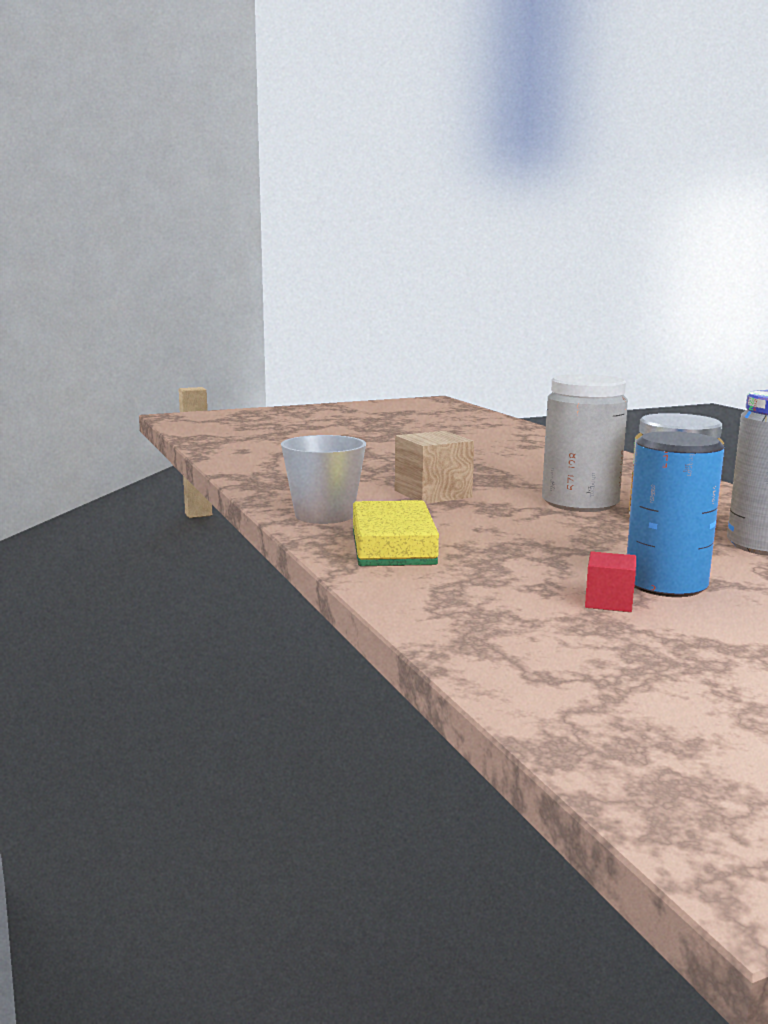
(1) quick check: the sponge seen at 394,533 or the surface at 66,695 closer to cam? Return JSON.
Solution: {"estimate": "sponge seen at 394,533"}
(2) Looking at this photo, what's the depth of the cube seen at 434,466 in inches? No need to be exact. Return JSON.
Solution: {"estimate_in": 39}
(3) From where this photo was taken, how far away is the can seen at 674,511 in inches? No need to be exact. Return JSON.
Solution: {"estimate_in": 28}
(4) Work out how far the cup seen at 323,476 is from the camera's viewpoint. Use inches. No need to be exact. Return JSON.
Solution: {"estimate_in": 35}
(5) Figure out whether the surface at 761,445 or the surface at 531,429 is nearer the camera. Return JSON.
Solution: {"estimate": "surface at 761,445"}
(6) I'm trying to figure out if the surface at 753,501 or the surface at 288,642 is closer to the camera. Which? Return JSON.
Solution: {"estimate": "surface at 753,501"}
(7) Distance of the surface at 590,590 from camera < 10 inches? Return JSON.
Solution: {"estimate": false}
(8) Estimate the distance from the camera to the surface at 767,651. Use inches. No need to be exact. Return JSON.
Solution: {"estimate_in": 25}
